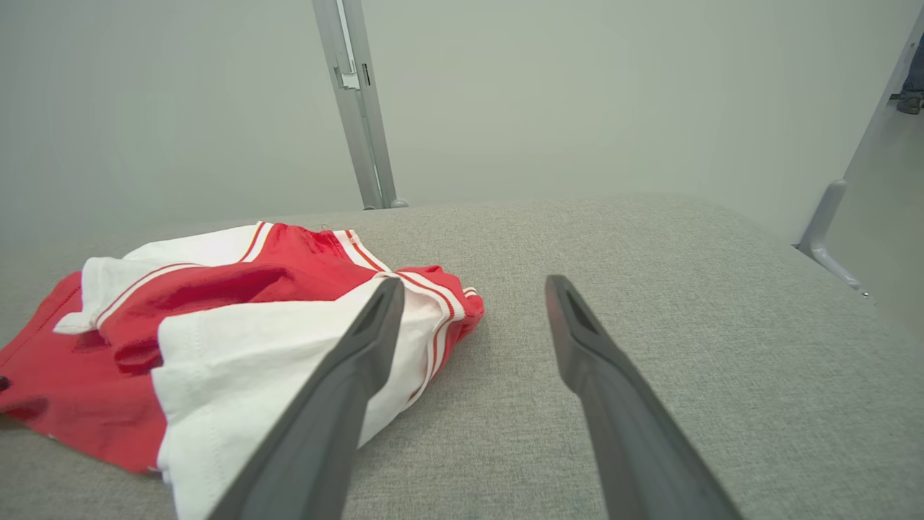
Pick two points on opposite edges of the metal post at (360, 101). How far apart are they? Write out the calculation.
Physical span ≈ 7.4 cm
Edges: (338, 106), (377, 98)
Apparent span = √((377 − 338)² + (106 − 98)²) = 40 px
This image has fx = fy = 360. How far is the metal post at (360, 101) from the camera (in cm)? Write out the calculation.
Depth = focal length × physical span / apparent span = 360 × 7.4 / 40 = 66.6 cm
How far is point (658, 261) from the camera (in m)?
0.304
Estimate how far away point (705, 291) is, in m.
0.268
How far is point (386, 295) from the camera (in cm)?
9.7
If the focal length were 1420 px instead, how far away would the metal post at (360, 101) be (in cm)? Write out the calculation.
Depth = focal length × physical span / apparent span = 1420 × 7.4 / 40 = 262.7 cm
